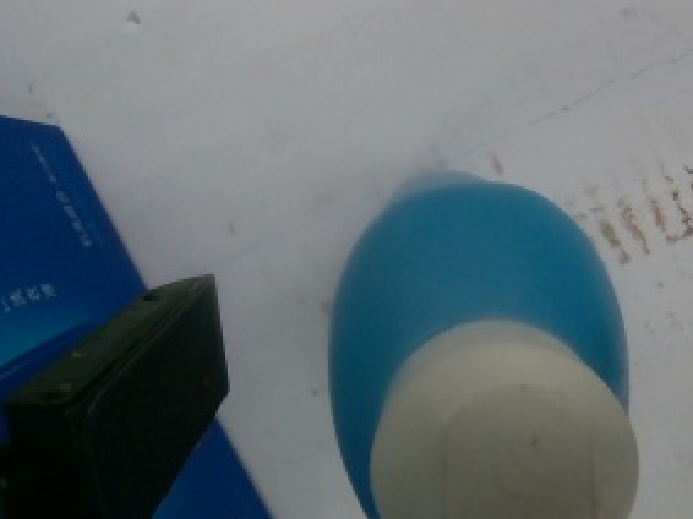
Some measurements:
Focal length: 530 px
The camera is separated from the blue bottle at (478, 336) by 6.8 centimeters.
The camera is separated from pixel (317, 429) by 26.8 centimeters.
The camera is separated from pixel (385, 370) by 7.8 centimeters.
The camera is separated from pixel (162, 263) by 26.2 centimeters.
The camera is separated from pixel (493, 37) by 23.6 centimeters.
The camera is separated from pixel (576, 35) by 23.5 centimeters.
